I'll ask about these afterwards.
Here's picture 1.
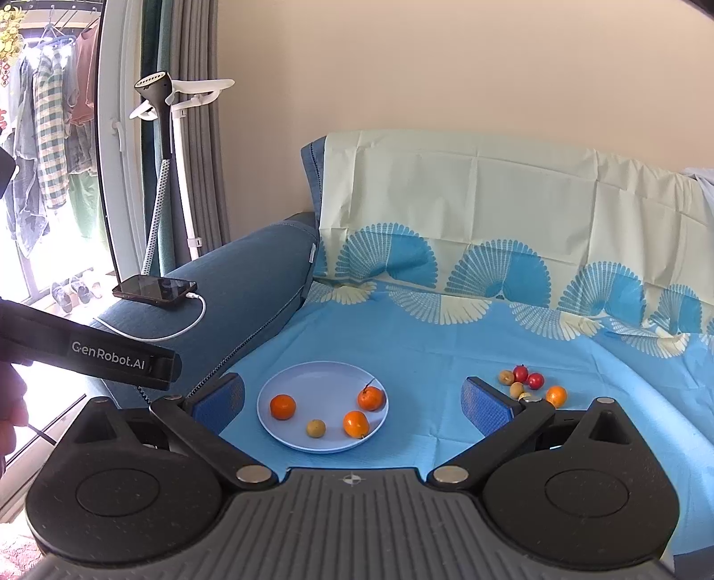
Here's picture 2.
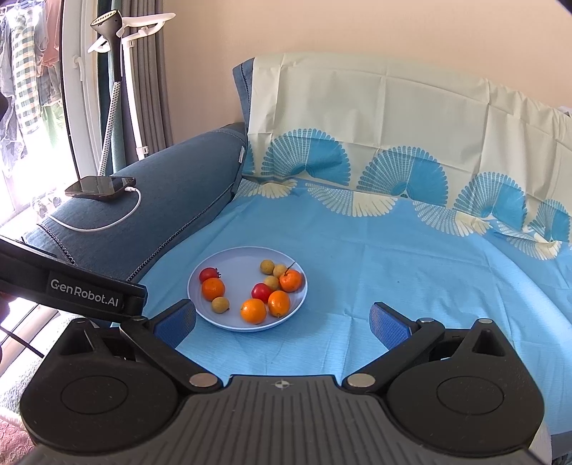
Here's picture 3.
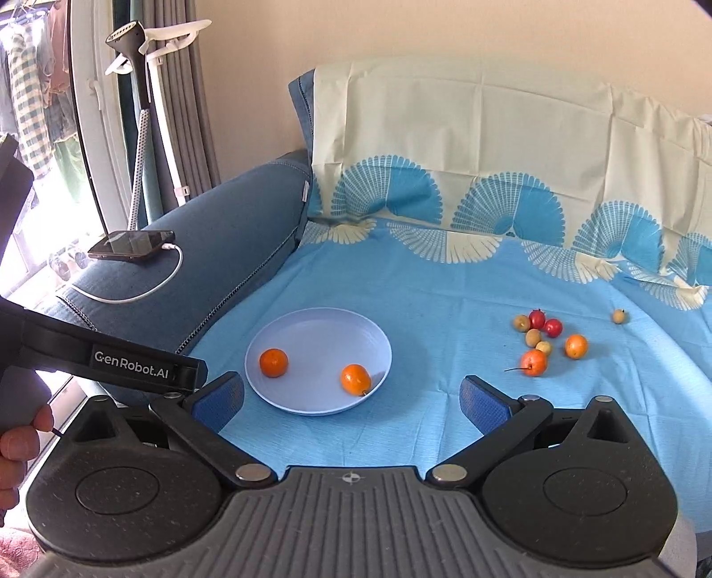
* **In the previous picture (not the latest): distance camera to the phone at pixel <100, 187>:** 40 centimetres
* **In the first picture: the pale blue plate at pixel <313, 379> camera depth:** 55 centimetres
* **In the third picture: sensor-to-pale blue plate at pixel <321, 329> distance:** 51 centimetres
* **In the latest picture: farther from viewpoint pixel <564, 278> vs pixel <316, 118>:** pixel <316, 118>
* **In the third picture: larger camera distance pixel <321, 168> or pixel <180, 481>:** pixel <321, 168>
